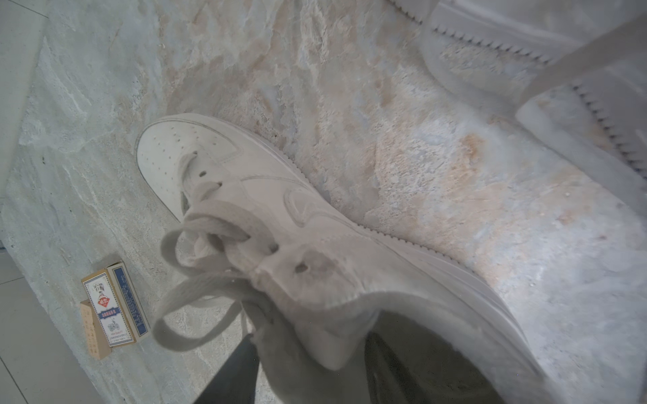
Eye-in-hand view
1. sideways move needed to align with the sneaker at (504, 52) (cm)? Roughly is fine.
right by 10 cm
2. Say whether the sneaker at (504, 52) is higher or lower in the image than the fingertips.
higher
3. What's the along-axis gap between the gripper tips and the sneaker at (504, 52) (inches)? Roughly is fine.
3 in
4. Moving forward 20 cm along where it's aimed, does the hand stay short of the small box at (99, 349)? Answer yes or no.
no
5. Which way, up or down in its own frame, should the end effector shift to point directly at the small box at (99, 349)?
down
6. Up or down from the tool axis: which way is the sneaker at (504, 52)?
up
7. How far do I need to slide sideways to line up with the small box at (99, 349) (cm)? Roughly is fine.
left by 28 cm
